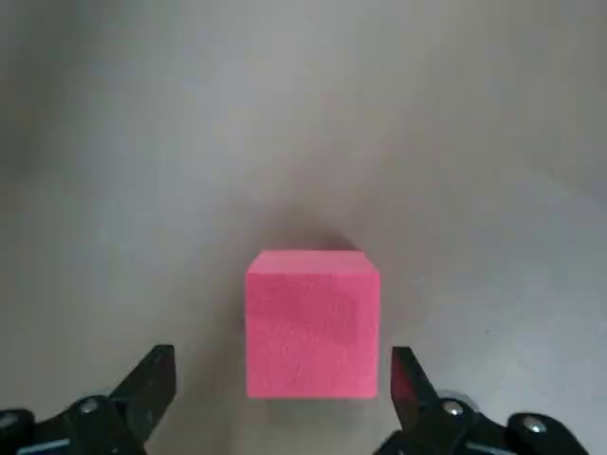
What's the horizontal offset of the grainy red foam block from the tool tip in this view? right: 12 mm
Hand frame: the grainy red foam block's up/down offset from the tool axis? up: 23 mm
